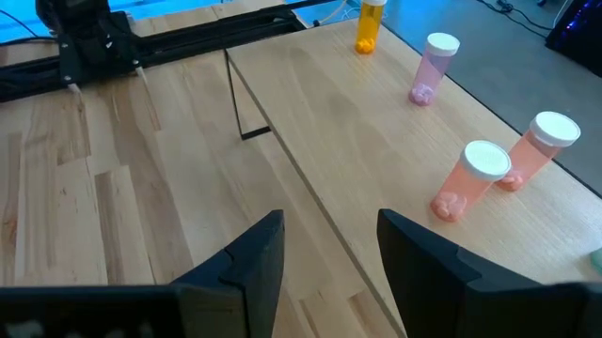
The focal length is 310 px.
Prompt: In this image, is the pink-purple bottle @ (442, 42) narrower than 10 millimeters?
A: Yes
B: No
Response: B: No

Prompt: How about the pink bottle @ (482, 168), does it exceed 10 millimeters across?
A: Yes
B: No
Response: A: Yes

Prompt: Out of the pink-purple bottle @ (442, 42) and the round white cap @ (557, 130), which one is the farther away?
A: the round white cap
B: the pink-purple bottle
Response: B: the pink-purple bottle

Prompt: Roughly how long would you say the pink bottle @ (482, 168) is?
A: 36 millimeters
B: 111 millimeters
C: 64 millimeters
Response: C: 64 millimeters

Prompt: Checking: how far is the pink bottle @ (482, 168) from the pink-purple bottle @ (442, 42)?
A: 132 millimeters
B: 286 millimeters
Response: A: 132 millimeters

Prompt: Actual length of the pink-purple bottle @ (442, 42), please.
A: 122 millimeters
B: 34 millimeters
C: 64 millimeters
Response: C: 64 millimeters

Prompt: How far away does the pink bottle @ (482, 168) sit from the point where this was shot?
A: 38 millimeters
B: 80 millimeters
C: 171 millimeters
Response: C: 171 millimeters

